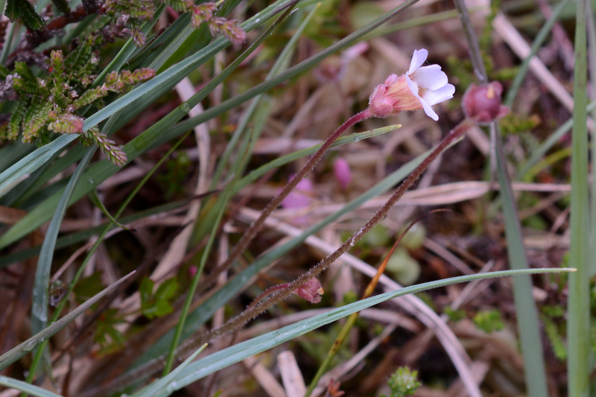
In this image, the depth of the heather sprig at [104, 146] is roughly 6.6 centimeters.
The camera sees the pink reddish bud at [484, 103] at a depth of 6.5 centimeters.
Measured from the camera, the green grass blade at [311, 325] is 6.8 centimeters away.
In this image, the depth of the white flower petal at [430, 77] is roughly 7.2 centimeters.
In this image, the depth of the spot at [33, 87] is roughly 7.3 centimeters.
From the look of it, the spot at [474, 98] is 6.6 centimeters from the camera.
The spot at [574, 289] is at a depth of 8.6 centimeters.
The spot at [488, 103] lies at roughly 6.4 centimeters from the camera.
